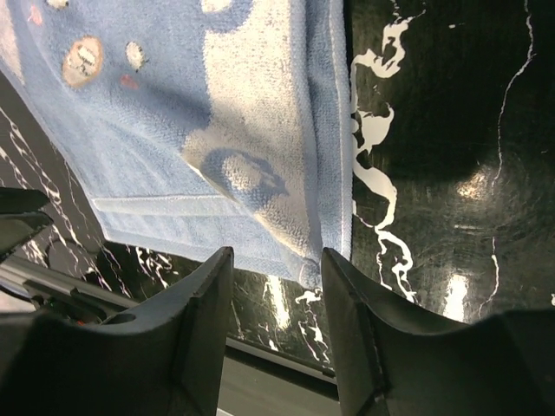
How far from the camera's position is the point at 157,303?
86 millimetres

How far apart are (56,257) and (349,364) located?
458mm

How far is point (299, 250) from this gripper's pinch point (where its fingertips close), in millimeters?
14

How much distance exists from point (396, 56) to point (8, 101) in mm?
328

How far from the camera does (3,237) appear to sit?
0.234 m

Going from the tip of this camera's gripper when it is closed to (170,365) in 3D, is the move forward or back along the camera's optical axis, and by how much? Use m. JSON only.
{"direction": "back", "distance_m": 0.083}

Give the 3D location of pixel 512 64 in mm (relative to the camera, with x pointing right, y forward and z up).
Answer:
(84, 121, 53)

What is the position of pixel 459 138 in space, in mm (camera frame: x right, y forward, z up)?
(75, 142, 31)

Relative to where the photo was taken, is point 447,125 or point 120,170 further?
point 120,170

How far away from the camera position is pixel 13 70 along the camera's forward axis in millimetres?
247

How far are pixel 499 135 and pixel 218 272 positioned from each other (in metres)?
0.121

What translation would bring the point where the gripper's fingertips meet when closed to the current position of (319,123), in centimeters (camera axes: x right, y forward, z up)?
(2.1, 1.6, 6.2)

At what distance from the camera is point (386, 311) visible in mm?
79

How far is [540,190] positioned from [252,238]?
160 millimetres

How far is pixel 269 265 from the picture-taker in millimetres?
238

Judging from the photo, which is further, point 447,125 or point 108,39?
point 108,39

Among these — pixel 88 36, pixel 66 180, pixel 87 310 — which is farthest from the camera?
pixel 87 310

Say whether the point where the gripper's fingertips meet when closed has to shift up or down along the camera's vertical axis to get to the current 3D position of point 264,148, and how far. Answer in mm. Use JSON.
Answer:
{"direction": "up", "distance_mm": 53}

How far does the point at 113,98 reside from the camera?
185 millimetres

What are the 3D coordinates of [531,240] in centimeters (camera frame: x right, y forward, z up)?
(11.1, 14.9, -1.3)

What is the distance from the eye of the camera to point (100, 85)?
0.622ft

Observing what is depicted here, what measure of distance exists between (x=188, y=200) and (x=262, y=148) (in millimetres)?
85

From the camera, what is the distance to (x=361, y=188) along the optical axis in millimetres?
176

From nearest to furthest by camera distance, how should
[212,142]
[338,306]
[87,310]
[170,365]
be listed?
[170,365]
[338,306]
[212,142]
[87,310]

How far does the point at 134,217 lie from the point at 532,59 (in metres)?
0.276

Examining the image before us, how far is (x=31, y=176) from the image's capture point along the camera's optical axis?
34.7cm

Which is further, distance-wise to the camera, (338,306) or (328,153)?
(328,153)
